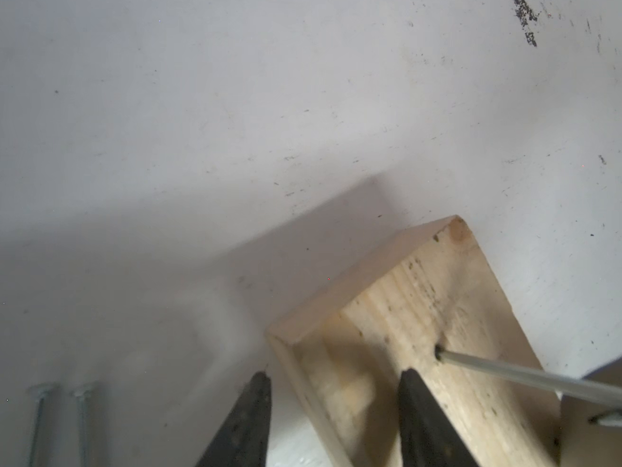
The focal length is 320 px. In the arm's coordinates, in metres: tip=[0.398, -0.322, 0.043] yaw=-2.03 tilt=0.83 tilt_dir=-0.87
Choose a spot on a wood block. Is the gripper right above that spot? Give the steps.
Wood block: at (445, 300)
Going straight down, the gripper lands at: (331, 384)
Error right in the image ≈ 0.040 m
Error up in the image ≈ 0.022 m
Image right, in the arm's axes = (cos(yaw), sin(yaw)) = (cos(-2.03), sin(-2.03)) = (-0.443, -0.896)
Image up, in the arm's axes = (-sin(yaw), cos(yaw)) = (0.896, -0.443)
Move = error right × image right + error up × image up = 0.040 × (-0.443, -0.896) + 0.022 × (0.896, -0.443) = (0.002, -0.046) m
New position = tip + move = (0.398, -0.322) + (0.002, -0.046) = (0.400, -0.368) m
Length of the move = √(0.002² + (-0.046)²) = 0.046 m
Lined up (within 0.02 m)? 0.046 ≥ 0.02, so no
